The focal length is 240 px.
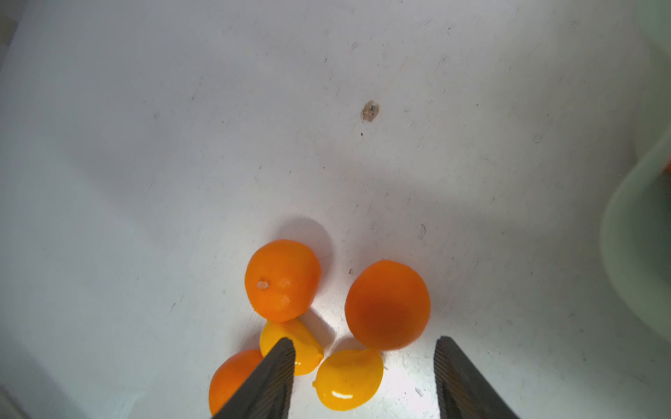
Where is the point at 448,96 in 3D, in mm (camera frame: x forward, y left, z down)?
(129, -59, -59)

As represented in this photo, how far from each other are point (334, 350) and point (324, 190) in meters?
0.09

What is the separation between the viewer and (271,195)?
14.7cm

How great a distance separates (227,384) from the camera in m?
0.13

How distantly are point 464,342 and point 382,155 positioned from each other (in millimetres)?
100

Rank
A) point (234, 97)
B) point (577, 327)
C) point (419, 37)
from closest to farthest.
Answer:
1. point (577, 327)
2. point (419, 37)
3. point (234, 97)

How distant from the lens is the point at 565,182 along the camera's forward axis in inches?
4.44

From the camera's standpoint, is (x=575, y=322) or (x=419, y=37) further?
(x=419, y=37)

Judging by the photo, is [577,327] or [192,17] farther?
[192,17]

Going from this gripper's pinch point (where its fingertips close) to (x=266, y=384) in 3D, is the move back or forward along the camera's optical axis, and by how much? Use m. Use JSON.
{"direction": "back", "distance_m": 0.027}

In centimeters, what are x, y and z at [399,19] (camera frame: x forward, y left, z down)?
(13.7, -3.5, -10.6)

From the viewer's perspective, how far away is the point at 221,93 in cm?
16.0

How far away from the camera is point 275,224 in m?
0.15

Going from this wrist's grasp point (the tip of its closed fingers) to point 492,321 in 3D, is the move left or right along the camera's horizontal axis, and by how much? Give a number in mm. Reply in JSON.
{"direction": "right", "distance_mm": 69}

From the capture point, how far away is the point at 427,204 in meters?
0.13

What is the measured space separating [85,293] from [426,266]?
24.8 cm

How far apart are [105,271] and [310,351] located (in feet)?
0.55

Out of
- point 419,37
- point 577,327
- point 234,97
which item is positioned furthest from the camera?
point 234,97

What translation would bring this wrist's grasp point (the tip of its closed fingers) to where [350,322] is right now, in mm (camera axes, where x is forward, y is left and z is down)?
(23, 0, 0)

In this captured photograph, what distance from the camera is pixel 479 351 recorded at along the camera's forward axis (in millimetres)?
116

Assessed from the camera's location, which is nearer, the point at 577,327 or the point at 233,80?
the point at 577,327

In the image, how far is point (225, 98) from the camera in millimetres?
159

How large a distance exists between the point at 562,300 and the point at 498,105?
94mm

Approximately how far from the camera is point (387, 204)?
0.13 metres

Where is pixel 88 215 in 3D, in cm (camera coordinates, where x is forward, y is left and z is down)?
(18.1, 19.5, 0.2)

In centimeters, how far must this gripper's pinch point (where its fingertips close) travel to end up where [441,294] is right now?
5.5

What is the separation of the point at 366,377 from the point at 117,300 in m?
0.18
